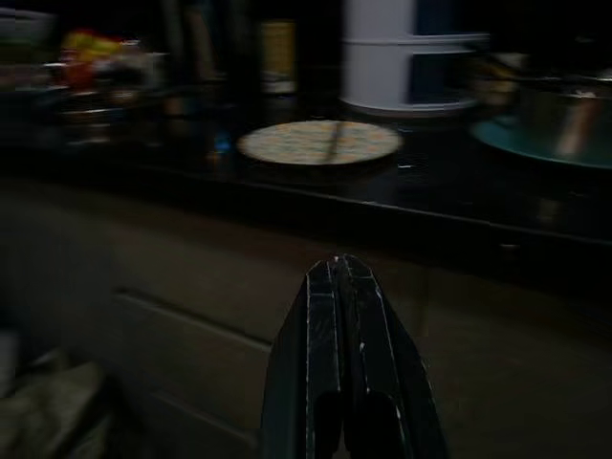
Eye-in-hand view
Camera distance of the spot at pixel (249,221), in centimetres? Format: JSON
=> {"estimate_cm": 41.3}
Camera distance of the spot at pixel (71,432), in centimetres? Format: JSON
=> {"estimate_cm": 71.7}
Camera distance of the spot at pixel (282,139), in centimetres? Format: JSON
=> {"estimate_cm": 49.2}
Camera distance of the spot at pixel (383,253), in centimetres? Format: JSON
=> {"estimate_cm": 35.5}
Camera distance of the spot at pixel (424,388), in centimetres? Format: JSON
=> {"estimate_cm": 6.7}
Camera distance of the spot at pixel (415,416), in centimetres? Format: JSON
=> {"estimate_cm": 6.1}
